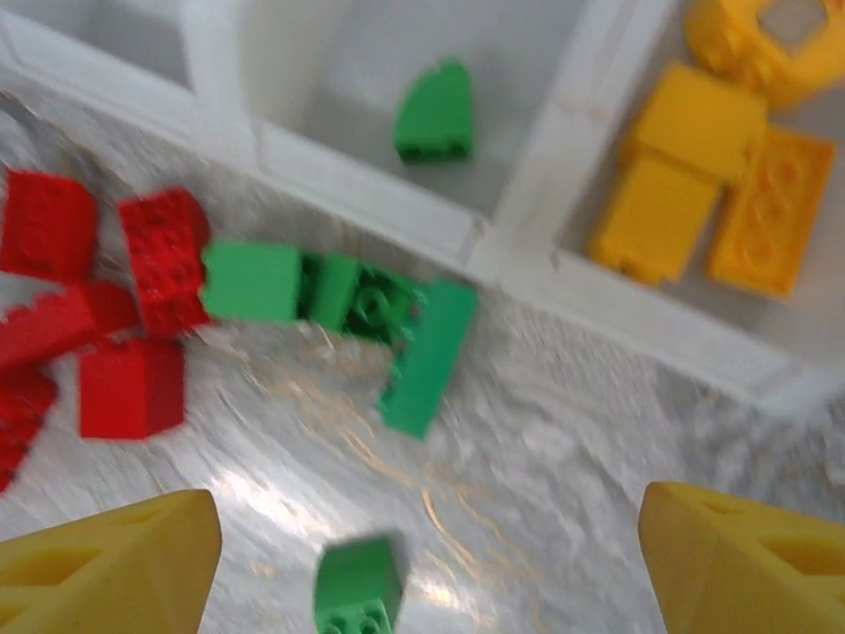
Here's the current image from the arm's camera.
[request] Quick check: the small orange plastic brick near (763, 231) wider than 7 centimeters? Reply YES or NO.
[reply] NO
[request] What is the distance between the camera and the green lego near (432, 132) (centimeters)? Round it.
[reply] 20 centimeters
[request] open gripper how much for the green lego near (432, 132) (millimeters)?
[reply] 28 millimeters
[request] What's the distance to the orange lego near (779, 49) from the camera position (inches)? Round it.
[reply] 7 inches
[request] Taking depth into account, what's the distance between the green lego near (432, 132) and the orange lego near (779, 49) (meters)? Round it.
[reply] 0.13 meters
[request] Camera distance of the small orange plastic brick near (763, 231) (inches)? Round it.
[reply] 8 inches
